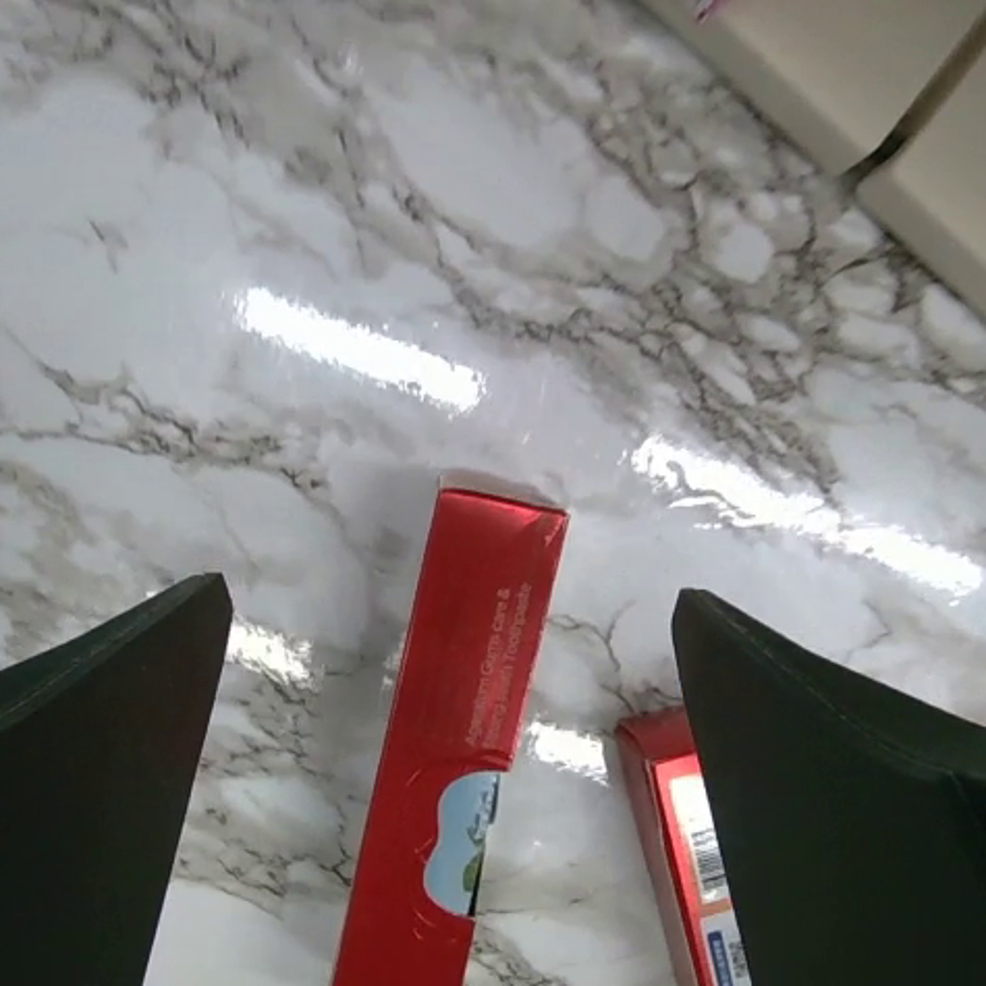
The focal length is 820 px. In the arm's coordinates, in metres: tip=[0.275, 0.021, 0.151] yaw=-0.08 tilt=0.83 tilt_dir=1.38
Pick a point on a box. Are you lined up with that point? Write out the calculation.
Box: pixel (499, 534)
Going straight down, the gripper lands at: (421, 555)
Error right in the image ~ 0.024 m
Error up in the image ~ 0.006 m
Image right, in the arm's axes = (cos(yaw), sin(yaw)) = (cos(-0.08), sin(-0.08)) = (0.997, -0.080)
Image up, in the arm's axes = (-sin(yaw), cos(yaw)) = (0.080, 0.997)
Move = error right * image right + error up * image up = 0.024 * (0.997, -0.080) + 0.006 * (0.080, 0.997) = (0.024, 0.004) m
Goal = tip + move = (0.275, 0.021) + (0.024, 0.004) = (0.299, 0.025) m
Length of the move = sqrt(0.024**2 + 0.004**2) = 0.024 m
Lined up (within 0.02 m)? 0.024 >= 0.02, so no
